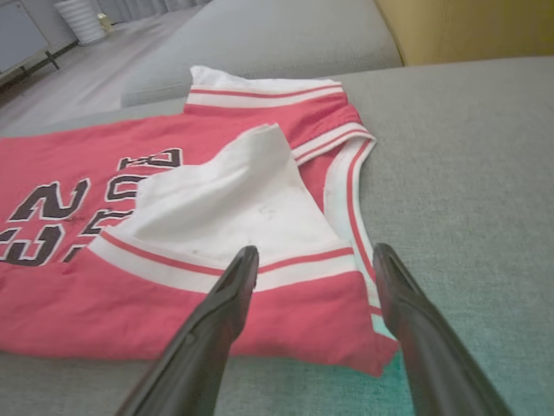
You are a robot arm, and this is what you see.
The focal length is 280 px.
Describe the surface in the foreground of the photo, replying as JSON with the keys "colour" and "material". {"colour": "grey", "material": "fabric"}
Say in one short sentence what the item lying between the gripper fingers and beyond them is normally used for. It is normally worn on the upper body, often for playing sports.
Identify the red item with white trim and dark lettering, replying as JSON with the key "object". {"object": "sports jersey"}
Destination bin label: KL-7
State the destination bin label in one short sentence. The destination bin label is KL-7.
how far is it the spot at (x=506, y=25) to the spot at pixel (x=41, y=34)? Roughly 3093 millimeters in a straight line.
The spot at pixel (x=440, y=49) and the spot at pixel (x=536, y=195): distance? Roughly 373 millimeters in a straight line.
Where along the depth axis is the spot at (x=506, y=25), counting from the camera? It's about 363 millimeters away.
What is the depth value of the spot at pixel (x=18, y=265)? About 209 millimeters.
